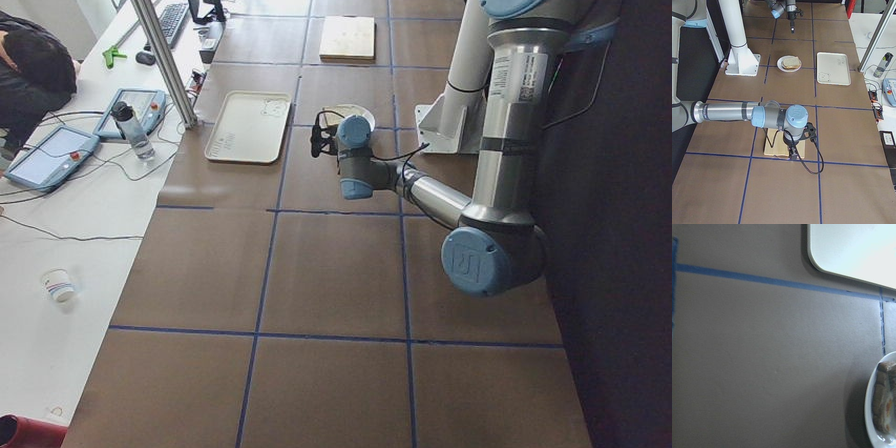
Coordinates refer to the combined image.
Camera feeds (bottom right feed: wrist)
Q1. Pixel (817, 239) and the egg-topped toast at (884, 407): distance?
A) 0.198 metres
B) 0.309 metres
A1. B)

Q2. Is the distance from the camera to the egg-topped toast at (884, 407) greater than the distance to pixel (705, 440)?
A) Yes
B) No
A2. A)

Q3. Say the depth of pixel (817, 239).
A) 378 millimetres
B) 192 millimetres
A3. A)

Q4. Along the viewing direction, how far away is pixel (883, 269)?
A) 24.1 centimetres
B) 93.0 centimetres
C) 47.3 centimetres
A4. C)

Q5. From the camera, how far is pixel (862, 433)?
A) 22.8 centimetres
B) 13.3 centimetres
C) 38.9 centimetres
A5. C)

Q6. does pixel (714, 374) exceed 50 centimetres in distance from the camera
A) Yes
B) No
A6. B)

